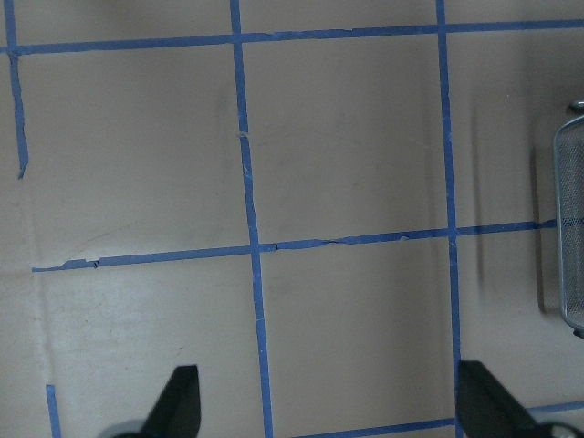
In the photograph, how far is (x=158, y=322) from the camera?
48.8cm

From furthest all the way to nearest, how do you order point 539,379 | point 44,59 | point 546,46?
point 539,379
point 546,46
point 44,59

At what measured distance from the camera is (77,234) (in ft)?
1.550

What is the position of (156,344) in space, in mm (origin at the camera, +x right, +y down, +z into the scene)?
(-164, 149, 490)

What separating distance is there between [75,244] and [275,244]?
0.224m

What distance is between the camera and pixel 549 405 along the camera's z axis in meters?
0.537

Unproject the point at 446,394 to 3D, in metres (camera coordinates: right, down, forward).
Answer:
(0.186, 0.222, 0.524)

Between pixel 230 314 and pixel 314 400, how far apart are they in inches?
5.80

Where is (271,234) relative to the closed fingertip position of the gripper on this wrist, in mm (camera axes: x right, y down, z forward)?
(-41, -38, 331)

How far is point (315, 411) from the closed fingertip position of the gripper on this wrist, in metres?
0.395

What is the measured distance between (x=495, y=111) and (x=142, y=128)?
0.409m

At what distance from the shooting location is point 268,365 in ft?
1.650

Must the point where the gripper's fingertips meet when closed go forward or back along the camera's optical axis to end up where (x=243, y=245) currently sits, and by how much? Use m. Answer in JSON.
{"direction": "forward", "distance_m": 0.329}

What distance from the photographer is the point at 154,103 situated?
0.469 metres

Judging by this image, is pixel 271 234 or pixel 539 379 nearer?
pixel 271 234

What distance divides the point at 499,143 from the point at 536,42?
0.416 ft

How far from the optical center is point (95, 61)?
1.509ft

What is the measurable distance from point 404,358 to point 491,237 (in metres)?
0.181

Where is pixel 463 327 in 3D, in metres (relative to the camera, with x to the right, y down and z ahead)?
(0.204, 0.137, 0.519)

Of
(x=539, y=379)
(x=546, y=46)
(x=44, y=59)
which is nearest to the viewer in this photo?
(x=44, y=59)

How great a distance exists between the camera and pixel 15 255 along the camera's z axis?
0.469 metres

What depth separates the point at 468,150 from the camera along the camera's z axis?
0.502 m

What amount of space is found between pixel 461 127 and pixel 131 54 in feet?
1.261

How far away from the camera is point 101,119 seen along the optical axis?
46.5 centimetres

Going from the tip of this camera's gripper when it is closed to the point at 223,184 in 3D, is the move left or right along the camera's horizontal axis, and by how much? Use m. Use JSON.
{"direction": "left", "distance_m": 0.095}

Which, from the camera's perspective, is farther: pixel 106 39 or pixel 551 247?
pixel 551 247

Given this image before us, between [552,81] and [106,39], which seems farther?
[552,81]
